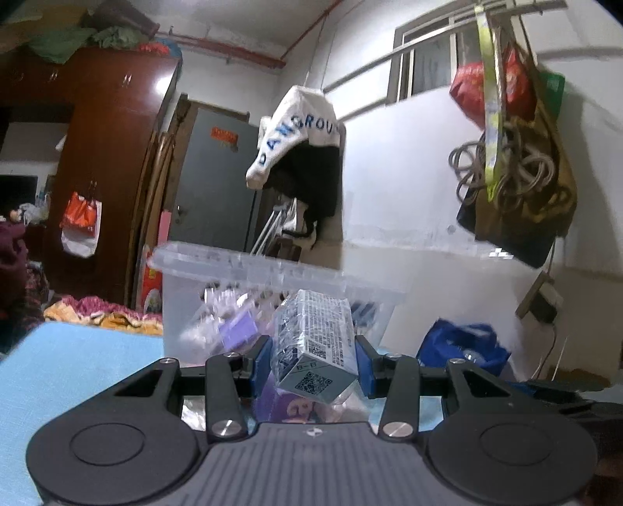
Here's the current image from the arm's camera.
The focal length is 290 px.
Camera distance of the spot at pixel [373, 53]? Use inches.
50.4 inches

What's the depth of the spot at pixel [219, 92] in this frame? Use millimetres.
2469 millimetres

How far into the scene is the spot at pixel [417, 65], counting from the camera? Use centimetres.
108.5 centimetres

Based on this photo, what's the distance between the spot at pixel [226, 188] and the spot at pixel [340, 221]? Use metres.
1.578 metres

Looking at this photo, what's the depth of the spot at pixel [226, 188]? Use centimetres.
254.4 centimetres

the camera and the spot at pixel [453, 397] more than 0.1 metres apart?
no

